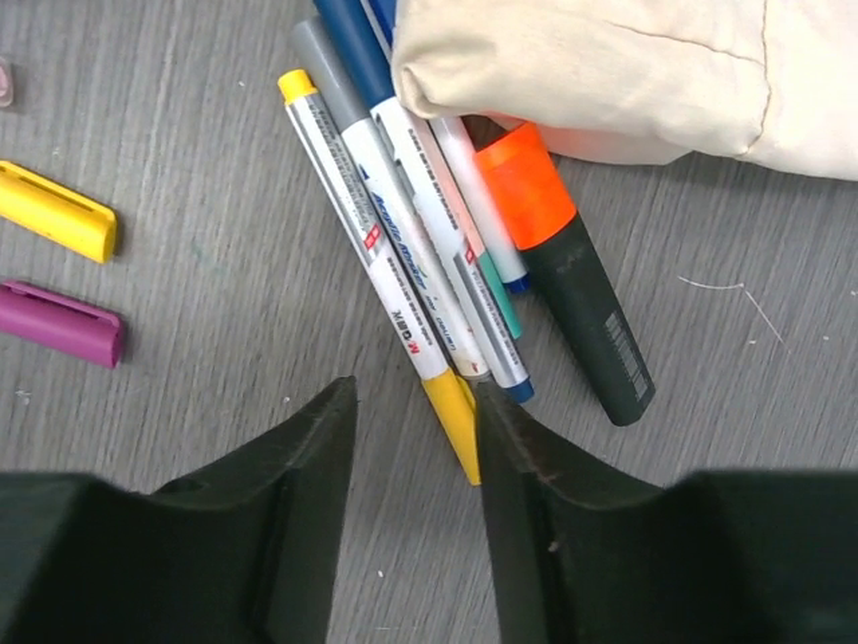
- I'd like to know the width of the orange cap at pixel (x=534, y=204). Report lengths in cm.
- About 2.1 cm.
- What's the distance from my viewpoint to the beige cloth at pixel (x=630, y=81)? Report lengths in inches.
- About 4.9 in.
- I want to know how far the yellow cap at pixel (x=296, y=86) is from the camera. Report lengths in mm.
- About 148 mm.
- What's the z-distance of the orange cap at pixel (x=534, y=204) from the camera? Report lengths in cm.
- About 15.7 cm.
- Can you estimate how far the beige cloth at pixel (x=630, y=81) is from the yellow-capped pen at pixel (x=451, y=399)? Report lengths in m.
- About 0.104 m.
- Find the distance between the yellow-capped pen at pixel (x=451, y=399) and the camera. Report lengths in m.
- About 0.173 m.
